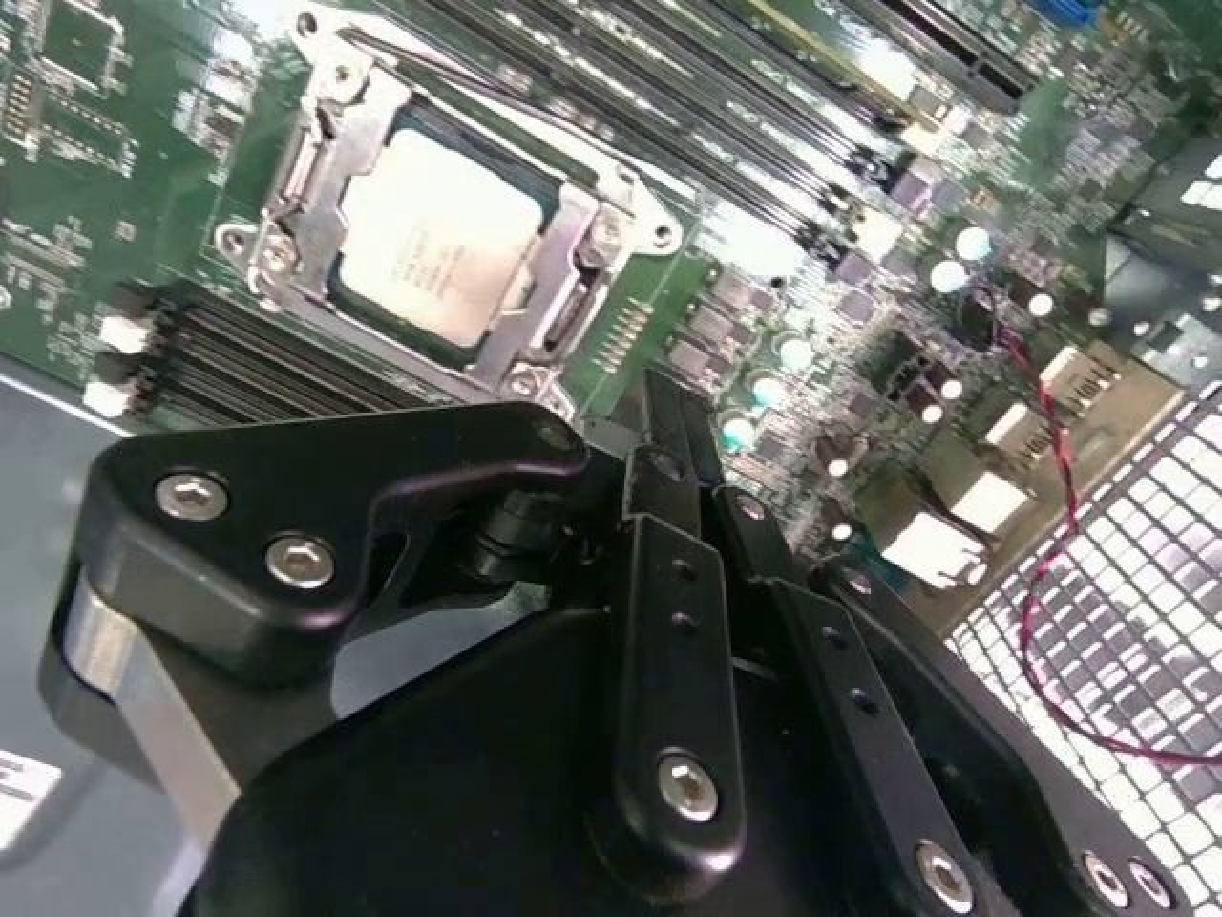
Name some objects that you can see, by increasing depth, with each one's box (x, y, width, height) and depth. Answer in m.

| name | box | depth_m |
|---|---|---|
| metal mesh panel | [951, 390, 271, 527] | 0.157 |
| black memory slot | [846, 0, 189, 115] | 0.164 |
| black memory slot | [424, 0, 386, 233] | 0.181 |
| green motherboard | [0, 0, 1222, 558] | 0.185 |

